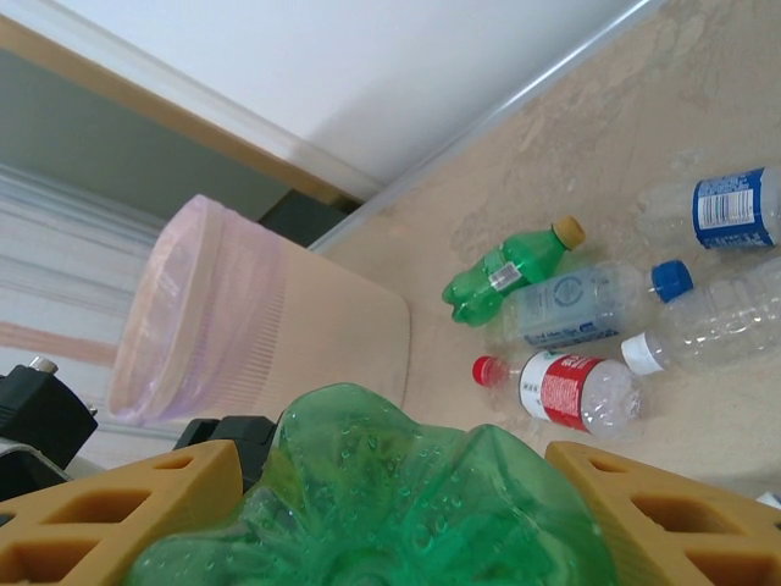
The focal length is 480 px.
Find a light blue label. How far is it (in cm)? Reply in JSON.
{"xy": [727, 202], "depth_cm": 33.9}
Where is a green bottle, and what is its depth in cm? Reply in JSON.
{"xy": [527, 256], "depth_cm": 47.1}
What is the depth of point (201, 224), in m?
0.481
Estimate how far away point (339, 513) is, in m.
0.068
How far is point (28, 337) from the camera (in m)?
0.725
